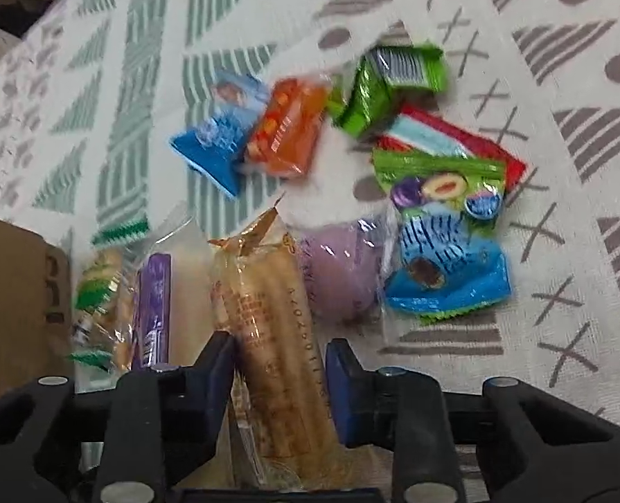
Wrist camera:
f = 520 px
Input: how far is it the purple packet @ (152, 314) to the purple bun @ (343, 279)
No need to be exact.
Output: 7 centimetres
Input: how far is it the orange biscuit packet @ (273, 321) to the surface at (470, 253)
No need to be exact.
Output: 7 centimetres
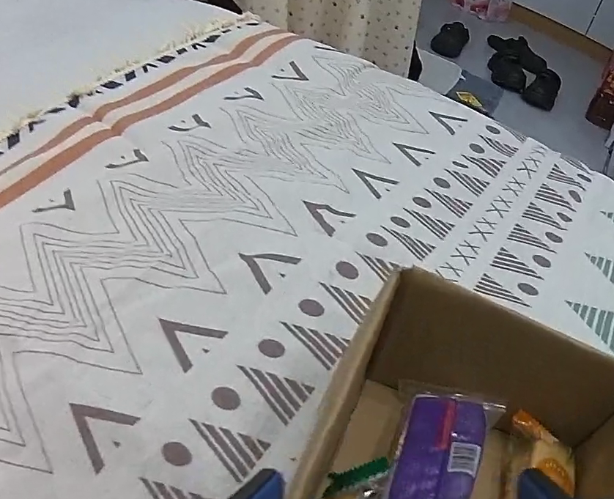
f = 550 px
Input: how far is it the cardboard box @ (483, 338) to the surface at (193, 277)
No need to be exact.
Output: 21 centimetres
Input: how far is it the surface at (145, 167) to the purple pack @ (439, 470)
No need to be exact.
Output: 36 centimetres
